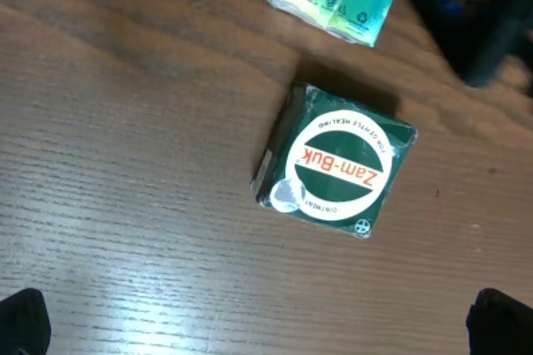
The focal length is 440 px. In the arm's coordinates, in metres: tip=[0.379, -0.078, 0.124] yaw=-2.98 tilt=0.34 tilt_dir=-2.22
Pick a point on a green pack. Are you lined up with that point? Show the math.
Green pack: pixel (339, 145)
Going straight down, the gripper lands at: (186, 170)
Gap right in the picture ≈ 0.070 m
Gap up in the picture ≈ 0.015 m
Picture right, in the arm's axes = (cos(yaw), sin(yaw)) = (cos(-2.98), sin(-2.98)) = (-0.987, -0.161)
Picture up, in the arm's axes = (-sin(yaw), cos(yaw)) = (0.161, -0.987)
Move = gap right × picture right + gap up × picture up = 0.070 × (-0.987, -0.161) + 0.015 × (0.161, -0.987) = (-0.067, -0.026) m
Target = tip + move = (0.379, -0.078) + (-0.067, -0.026) = (0.312, -0.104) m
Distance to move = √((-0.067)² + (-0.026)²) = 0.072 m
Lined up (within 0.02 m)? 0.072 ≥ 0.02, so no
